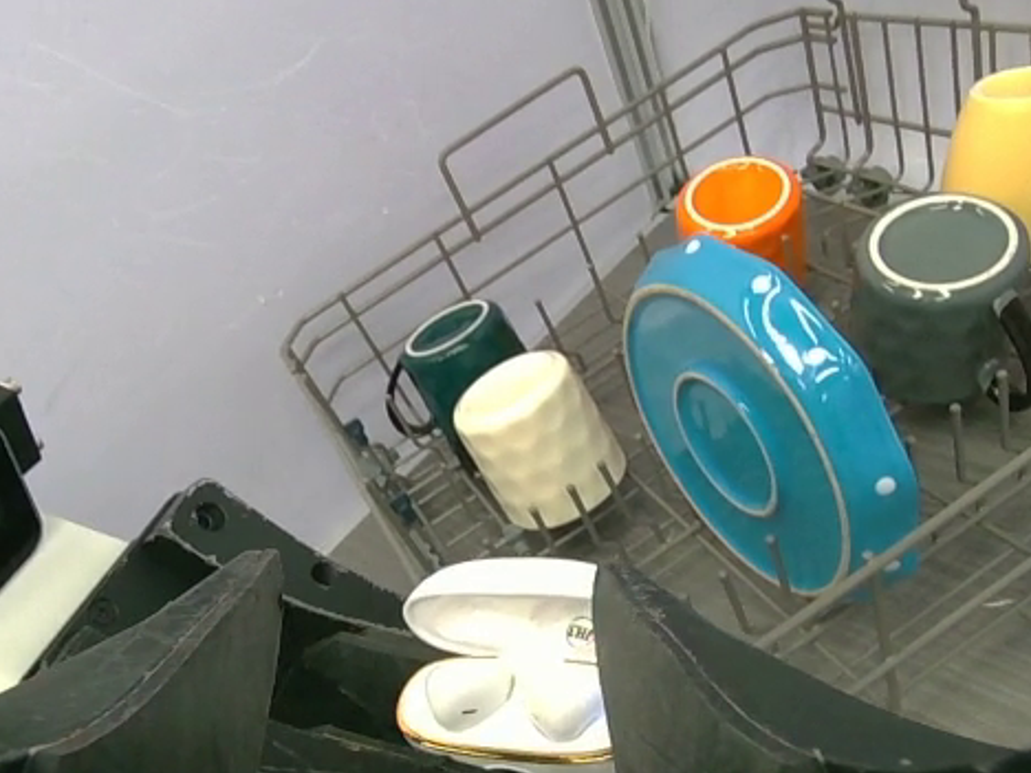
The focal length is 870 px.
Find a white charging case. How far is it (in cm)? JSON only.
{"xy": [516, 708], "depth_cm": 16.9}
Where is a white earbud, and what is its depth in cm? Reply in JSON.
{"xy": [468, 692], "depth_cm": 17.5}
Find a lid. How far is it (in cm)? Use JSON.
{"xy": [481, 604], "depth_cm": 18.0}
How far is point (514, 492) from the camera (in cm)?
54.5
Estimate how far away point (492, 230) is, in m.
0.768
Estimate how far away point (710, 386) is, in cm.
40.5
